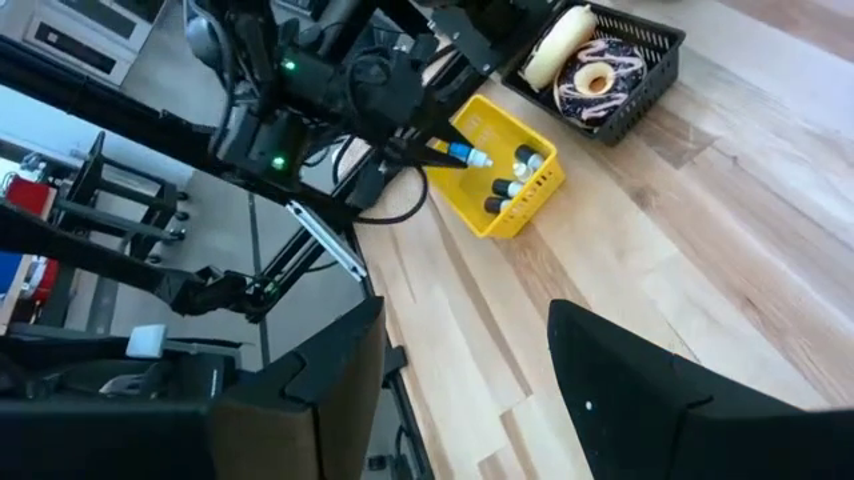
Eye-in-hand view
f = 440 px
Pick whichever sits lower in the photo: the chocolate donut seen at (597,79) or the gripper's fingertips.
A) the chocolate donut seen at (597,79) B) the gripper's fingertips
B) the gripper's fingertips
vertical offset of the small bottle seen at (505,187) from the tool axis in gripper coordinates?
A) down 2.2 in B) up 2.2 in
A) down 2.2 in
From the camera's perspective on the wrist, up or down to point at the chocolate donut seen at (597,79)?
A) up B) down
A) up
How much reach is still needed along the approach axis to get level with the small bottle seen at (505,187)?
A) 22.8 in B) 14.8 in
B) 14.8 in
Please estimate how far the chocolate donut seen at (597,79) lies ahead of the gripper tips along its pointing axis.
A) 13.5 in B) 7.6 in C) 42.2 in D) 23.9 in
A) 13.5 in
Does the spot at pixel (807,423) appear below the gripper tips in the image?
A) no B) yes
B) yes
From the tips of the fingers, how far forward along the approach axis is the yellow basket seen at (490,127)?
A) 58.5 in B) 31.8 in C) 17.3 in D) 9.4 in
C) 17.3 in
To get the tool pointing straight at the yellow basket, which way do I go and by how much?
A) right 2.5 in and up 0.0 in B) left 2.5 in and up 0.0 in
A) right 2.5 in and up 0.0 in
